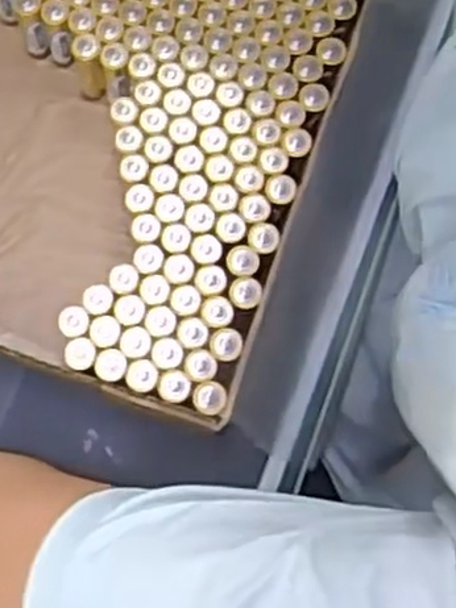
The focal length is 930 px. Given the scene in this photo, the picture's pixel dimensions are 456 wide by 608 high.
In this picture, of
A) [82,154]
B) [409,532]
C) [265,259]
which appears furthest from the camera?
[82,154]

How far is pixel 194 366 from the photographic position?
0.399 metres

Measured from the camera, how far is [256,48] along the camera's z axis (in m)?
0.429

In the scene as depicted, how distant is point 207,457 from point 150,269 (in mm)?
95

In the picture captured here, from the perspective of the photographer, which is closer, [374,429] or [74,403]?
[74,403]

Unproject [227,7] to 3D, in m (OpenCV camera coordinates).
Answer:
(0.000, -0.141, 0.434)

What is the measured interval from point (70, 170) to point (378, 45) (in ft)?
0.531

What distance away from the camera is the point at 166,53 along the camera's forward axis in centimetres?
42.6

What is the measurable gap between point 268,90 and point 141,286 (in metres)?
0.109

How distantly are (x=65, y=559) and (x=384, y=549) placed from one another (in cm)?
10.6

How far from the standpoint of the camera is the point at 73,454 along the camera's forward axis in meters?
0.437

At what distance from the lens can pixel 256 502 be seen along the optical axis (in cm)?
34.4

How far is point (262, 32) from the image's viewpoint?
1.417 ft

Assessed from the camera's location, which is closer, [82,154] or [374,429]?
[82,154]

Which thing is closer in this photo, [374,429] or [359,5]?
[359,5]

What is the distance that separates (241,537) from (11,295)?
0.184m

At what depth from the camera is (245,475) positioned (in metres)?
0.435

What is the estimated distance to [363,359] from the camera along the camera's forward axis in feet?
1.779

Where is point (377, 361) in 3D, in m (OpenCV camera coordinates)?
(0.082, 0.031, 0.538)

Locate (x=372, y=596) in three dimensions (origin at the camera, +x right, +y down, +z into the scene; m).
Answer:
(0.040, 0.083, 0.283)

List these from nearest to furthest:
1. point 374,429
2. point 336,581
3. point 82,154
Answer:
point 336,581 → point 82,154 → point 374,429

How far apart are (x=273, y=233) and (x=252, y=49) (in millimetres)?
89

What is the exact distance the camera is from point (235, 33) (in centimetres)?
43.1
